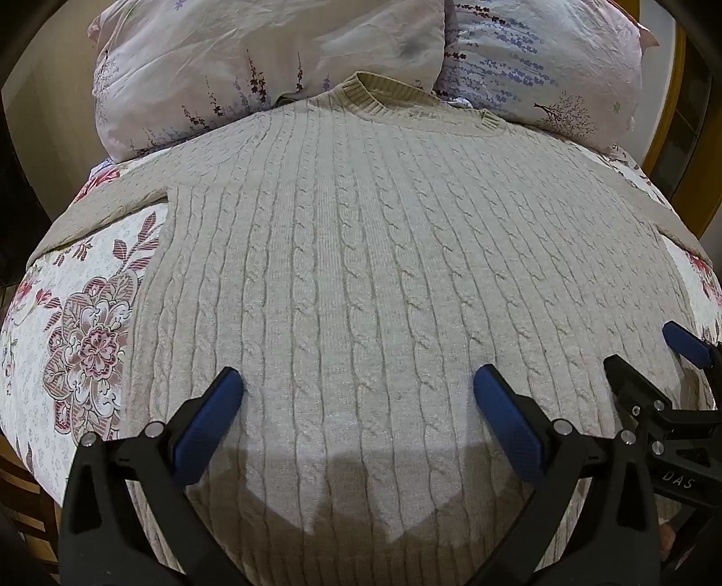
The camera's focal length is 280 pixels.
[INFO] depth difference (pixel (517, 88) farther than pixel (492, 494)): 184 mm
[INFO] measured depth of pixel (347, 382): 111 mm
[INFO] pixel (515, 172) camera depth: 219 mm
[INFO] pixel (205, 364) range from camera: 113 mm
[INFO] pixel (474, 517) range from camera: 77 mm
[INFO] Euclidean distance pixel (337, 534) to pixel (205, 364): 93 mm
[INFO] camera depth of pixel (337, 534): 76 mm
